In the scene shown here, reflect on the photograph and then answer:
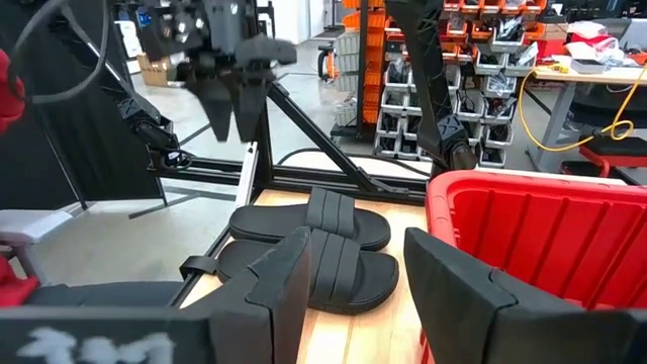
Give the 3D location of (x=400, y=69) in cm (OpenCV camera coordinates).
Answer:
(47.6, -72.2, 205.9)

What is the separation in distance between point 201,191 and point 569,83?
250.3cm

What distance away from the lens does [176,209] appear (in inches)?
80.14

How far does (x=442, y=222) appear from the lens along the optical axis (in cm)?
26.1

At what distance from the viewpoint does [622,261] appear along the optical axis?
0.313 metres

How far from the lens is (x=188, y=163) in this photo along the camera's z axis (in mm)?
740

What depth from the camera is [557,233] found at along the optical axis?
313 millimetres

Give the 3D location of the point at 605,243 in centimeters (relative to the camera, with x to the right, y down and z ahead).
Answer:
(26.6, 5.7, 30.7)

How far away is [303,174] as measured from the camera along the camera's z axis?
0.685m

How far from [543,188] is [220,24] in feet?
1.163

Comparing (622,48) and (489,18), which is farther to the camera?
(622,48)

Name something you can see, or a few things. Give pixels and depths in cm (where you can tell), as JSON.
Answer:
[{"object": "workbench", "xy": [576, 77], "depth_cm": 174.6}, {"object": "yellow cord", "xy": [580, 142]}]

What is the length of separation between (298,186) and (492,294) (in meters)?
0.600

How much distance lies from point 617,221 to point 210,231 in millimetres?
1826

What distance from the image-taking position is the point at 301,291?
85 mm

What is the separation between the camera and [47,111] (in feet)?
5.959

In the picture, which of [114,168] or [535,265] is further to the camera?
[114,168]

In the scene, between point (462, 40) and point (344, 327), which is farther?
point (462, 40)
